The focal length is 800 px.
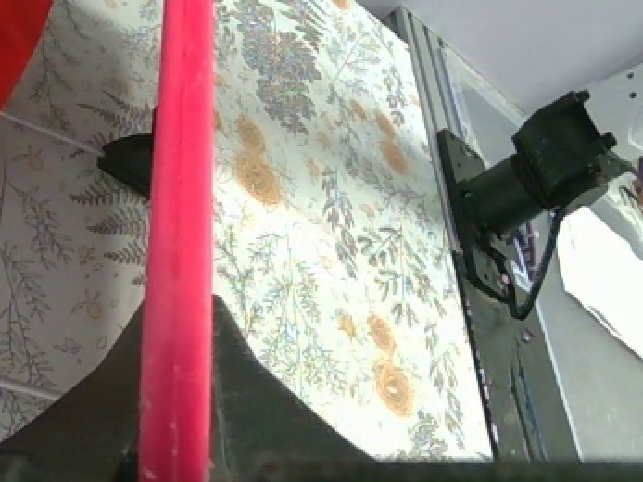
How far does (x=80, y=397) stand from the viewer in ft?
0.299

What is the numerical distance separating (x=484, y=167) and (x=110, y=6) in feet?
1.555

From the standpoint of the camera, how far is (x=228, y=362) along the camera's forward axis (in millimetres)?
103

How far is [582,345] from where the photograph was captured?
2.803 ft

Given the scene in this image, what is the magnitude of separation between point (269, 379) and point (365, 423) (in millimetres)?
439

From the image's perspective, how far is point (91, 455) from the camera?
0.239ft

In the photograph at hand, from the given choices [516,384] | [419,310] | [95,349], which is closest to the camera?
[95,349]

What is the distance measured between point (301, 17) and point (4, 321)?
19.65 inches

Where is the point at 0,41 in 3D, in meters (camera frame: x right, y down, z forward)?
(-0.135, -0.084, 0.316)

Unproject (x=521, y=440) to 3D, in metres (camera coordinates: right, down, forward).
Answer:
(0.152, 0.155, 0.663)

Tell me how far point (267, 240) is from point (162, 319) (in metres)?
0.470

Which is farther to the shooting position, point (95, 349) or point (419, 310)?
point (419, 310)

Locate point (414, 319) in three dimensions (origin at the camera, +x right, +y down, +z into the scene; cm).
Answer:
(6.8, 6.0, 63.4)

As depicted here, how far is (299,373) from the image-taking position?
49.8cm

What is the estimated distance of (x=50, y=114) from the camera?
1.455 feet

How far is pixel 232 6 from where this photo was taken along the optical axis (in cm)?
67.4

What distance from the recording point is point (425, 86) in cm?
91.4

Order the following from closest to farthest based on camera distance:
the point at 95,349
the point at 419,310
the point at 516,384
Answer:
the point at 95,349 → the point at 419,310 → the point at 516,384

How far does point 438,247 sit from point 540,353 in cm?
13.9

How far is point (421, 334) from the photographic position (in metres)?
0.633

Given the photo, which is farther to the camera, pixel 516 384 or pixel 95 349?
pixel 516 384

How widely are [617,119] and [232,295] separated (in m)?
0.396
